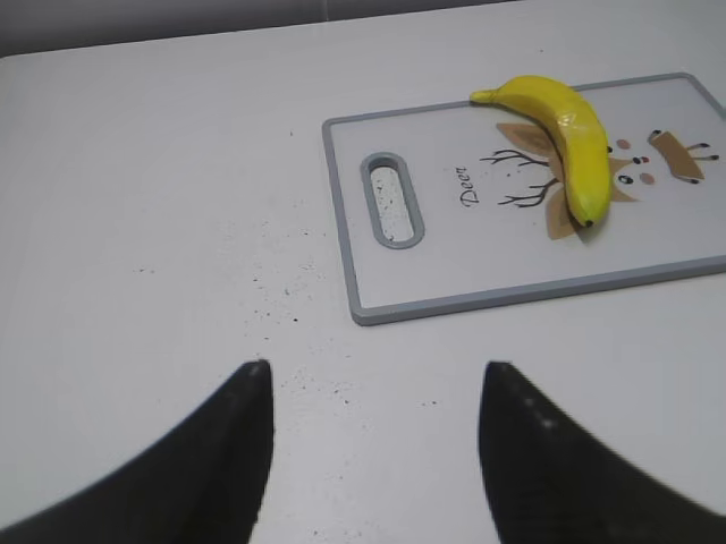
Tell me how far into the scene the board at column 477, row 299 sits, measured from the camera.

40.0 cm

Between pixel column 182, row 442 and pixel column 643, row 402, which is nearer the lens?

pixel column 182, row 442

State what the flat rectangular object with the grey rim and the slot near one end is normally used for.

It is normally used as a cutting board for chopping food.

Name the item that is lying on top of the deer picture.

a yellow banana

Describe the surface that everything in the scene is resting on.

a white tabletop with small dark specks

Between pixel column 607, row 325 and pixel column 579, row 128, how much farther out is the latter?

7.1 cm

